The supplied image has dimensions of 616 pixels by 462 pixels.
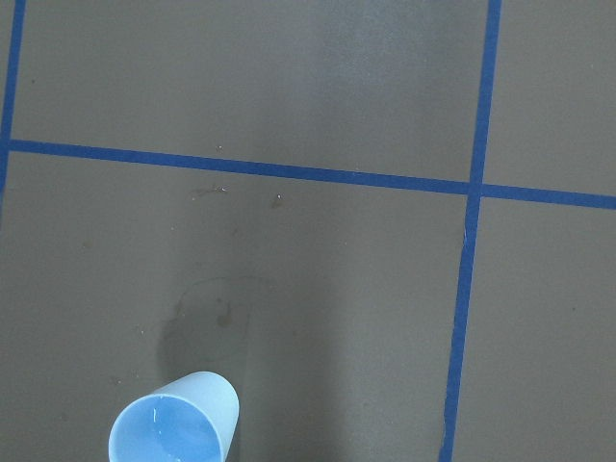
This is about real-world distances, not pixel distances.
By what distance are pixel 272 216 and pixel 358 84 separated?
12.5cm

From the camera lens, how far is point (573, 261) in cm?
33.8

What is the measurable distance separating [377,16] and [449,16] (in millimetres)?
56

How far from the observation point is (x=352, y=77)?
1.159ft

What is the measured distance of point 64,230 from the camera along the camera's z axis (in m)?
0.38

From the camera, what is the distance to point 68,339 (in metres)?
0.38

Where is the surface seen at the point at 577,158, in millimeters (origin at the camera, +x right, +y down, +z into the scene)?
(205, -54, 337)

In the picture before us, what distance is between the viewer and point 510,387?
0.34 meters

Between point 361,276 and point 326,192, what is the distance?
7.3 cm

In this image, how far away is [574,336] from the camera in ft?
1.11

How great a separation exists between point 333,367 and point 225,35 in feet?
0.93

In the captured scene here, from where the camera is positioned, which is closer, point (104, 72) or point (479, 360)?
point (479, 360)

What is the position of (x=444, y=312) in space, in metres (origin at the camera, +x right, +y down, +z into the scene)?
(0.106, 0.065, 0.347)

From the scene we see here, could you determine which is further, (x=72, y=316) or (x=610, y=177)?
(x=72, y=316)

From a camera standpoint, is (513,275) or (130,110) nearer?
(513,275)

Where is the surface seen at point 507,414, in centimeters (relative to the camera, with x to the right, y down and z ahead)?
(15.4, 14.3, 34.3)

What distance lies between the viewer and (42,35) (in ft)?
1.25

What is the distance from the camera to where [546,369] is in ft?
1.11

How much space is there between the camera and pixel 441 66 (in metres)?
0.35

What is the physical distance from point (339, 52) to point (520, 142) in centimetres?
15.8

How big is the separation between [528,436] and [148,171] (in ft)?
1.21
